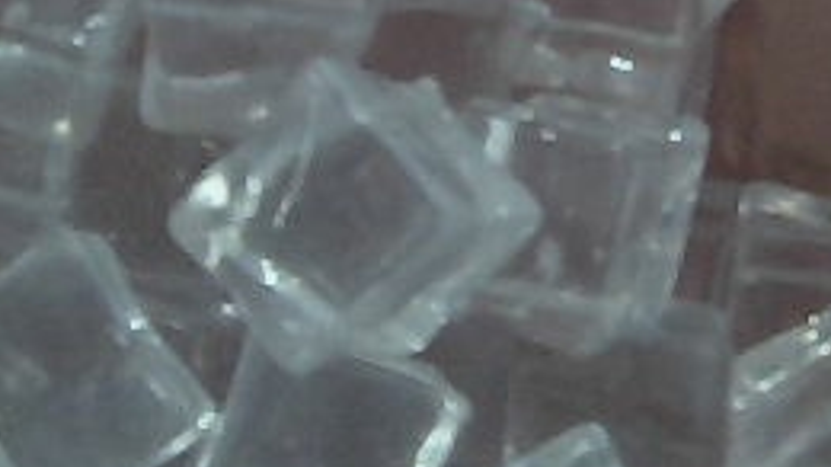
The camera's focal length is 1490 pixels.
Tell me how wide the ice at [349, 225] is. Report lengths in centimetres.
2.8
